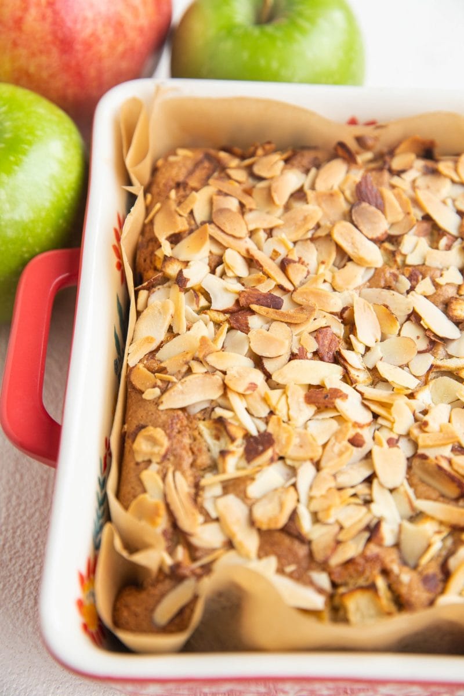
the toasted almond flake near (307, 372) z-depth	12 in
